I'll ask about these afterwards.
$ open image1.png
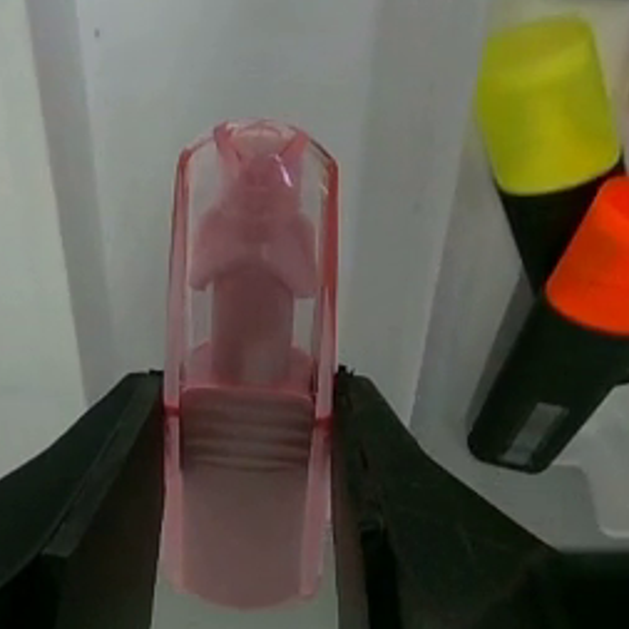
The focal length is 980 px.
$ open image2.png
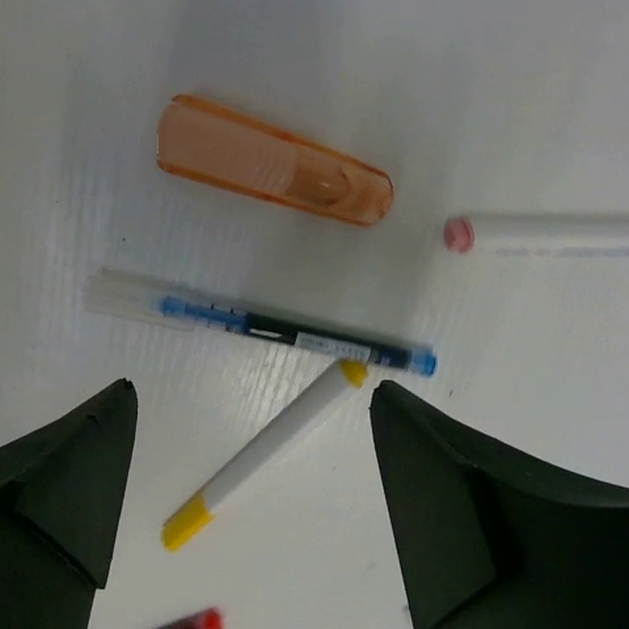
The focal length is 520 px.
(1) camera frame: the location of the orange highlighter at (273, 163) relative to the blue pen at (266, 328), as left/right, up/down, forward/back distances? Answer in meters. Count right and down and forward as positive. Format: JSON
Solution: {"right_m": 0.002, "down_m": -0.057, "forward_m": -0.022}
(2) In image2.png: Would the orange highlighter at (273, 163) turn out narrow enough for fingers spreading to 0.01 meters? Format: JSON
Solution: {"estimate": false}
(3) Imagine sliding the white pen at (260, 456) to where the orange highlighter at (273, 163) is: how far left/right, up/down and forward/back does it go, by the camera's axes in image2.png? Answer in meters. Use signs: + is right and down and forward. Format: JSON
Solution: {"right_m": 0.005, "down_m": -0.112, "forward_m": -0.040}
